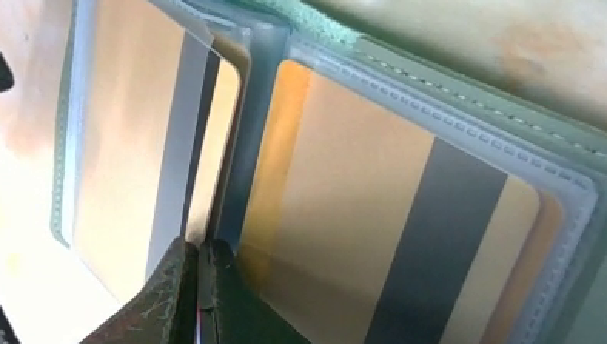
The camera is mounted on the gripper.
Q: What is the depth value of point x=259, y=204? Round it.
A: 14 centimeters
Q: Which is the more faraway one, point x=188, y=225 or point x=438, y=300?
A: point x=188, y=225
Q: Of point x=442, y=164 and point x=25, y=312, which is a longer way from the camera?
A: point x=25, y=312
Q: Estimate the camera's range to point x=365, y=327. Round it.
A: 13 centimeters
Q: How far does the camera sit from point x=455, y=338? Round it.
A: 12 centimeters
